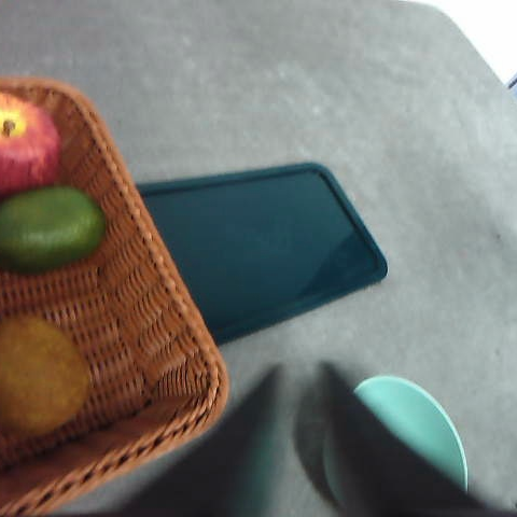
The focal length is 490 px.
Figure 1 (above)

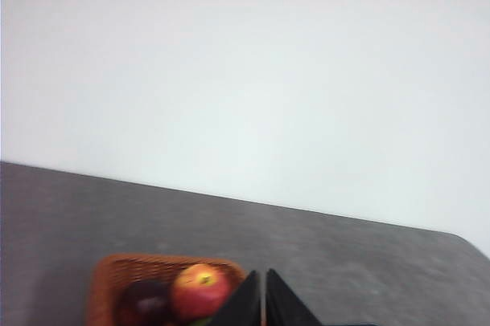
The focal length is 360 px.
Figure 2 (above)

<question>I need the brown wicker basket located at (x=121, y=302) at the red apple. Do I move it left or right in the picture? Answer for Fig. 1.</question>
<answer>left</answer>
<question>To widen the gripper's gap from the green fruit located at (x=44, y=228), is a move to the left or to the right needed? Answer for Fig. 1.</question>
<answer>right</answer>
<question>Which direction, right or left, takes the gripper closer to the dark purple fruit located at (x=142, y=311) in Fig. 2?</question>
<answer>left</answer>
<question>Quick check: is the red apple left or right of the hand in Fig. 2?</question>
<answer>left</answer>
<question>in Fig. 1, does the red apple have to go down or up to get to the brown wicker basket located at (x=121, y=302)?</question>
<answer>down</answer>
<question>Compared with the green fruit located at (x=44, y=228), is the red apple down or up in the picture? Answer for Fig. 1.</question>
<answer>up</answer>
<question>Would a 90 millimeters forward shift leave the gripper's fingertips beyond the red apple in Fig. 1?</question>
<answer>no</answer>
